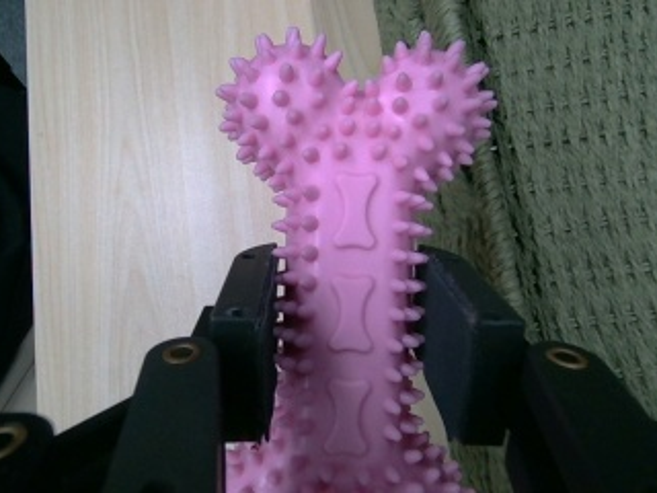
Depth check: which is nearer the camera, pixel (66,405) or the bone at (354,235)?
Closer: the bone at (354,235)
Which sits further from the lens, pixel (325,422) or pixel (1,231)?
Pixel (1,231).
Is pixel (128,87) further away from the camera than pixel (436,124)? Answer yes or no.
Yes
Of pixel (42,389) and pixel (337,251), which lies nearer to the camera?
Pretty sure it's pixel (337,251).
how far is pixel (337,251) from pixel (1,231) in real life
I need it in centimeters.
Best guess: 37.4cm.
